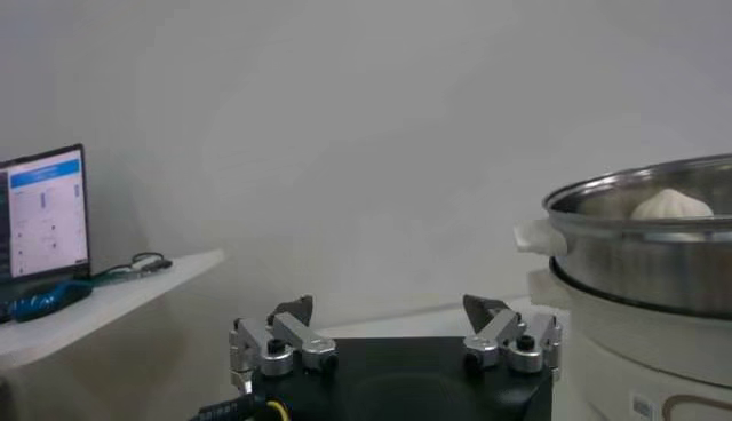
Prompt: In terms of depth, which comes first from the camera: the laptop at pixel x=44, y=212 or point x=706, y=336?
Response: Point x=706, y=336.

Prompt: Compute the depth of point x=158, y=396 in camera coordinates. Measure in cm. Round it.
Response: 87 centimetres.

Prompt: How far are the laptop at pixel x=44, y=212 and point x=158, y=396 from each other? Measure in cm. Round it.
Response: 47 centimetres.

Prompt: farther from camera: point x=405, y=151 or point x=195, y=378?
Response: Point x=195, y=378.

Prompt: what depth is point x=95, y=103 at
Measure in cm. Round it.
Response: 77 centimetres.

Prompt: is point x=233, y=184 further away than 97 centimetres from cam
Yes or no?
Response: No.

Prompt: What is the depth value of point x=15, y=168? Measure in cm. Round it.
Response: 73 centimetres.

